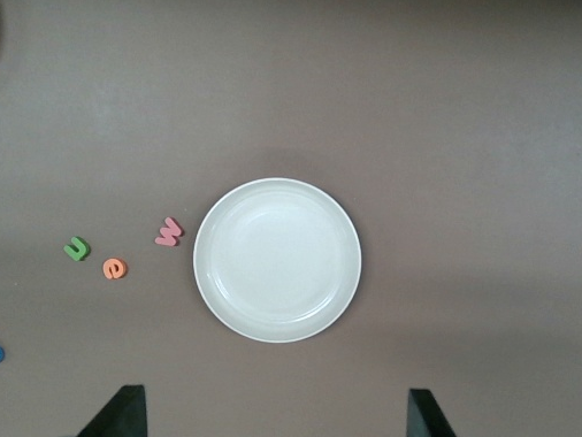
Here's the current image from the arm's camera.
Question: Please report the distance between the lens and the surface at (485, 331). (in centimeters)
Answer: Close to 54.9 cm.

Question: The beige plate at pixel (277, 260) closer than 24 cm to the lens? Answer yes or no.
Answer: No

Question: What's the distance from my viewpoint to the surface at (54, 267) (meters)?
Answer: Roughly 0.574 m from the viewpoint.

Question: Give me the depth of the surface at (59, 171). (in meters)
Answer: 0.563 m.

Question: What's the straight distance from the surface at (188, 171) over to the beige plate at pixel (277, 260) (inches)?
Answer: Best guess: 6.1 in.

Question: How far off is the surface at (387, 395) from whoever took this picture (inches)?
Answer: 22.2 in from the camera.

